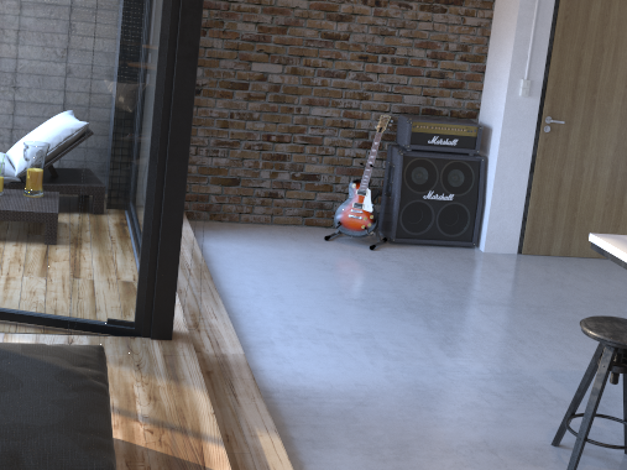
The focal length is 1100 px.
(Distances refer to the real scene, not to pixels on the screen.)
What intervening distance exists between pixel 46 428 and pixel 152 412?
3.67 feet

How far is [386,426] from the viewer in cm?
498

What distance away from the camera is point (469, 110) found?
8.45 meters

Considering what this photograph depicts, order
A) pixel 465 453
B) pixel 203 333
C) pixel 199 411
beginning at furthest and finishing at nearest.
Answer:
pixel 203 333
pixel 465 453
pixel 199 411

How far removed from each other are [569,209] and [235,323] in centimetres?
333

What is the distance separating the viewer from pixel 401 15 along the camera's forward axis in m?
8.14

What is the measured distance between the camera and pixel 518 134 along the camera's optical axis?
26.5 ft

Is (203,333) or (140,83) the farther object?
(203,333)

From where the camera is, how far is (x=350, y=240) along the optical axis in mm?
8175

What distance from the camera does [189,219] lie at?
323 inches

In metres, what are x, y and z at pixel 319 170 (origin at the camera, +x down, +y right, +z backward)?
(-0.49, 0.05, -8.32)

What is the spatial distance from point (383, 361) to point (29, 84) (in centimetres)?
229

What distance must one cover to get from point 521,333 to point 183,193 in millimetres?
2482

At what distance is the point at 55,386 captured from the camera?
11.6 feet

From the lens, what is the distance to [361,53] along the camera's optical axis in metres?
8.15

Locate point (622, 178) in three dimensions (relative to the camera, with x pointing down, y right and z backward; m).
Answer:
(-0.43, 2.36, -8.36)

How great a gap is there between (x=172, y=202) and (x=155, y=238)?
19cm

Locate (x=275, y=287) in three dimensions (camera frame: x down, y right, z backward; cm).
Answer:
(32, -24, -682)

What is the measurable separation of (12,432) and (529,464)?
7.91 feet

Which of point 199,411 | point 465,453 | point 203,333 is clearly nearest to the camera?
point 199,411

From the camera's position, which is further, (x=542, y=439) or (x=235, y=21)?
(x=235, y=21)

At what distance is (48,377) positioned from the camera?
3.60 metres

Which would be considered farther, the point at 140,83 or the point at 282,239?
the point at 282,239
